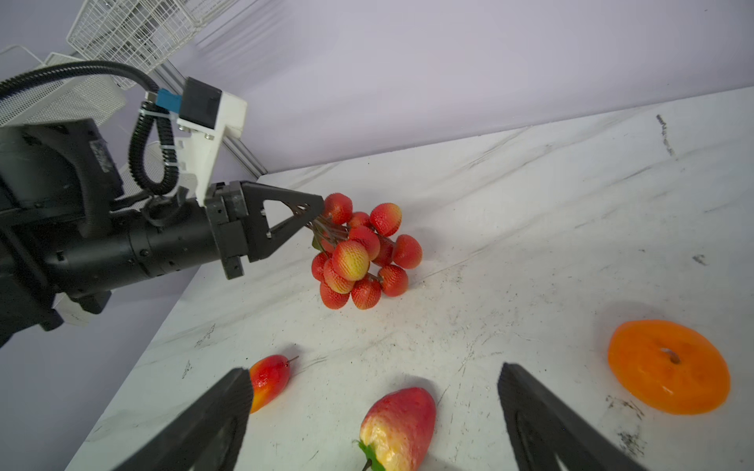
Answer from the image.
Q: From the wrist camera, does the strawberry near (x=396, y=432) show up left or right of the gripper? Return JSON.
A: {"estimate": "right"}
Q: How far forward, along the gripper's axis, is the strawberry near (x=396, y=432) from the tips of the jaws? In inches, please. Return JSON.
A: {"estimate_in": 2.6}
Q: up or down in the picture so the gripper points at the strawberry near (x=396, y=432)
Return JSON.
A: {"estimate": "down"}
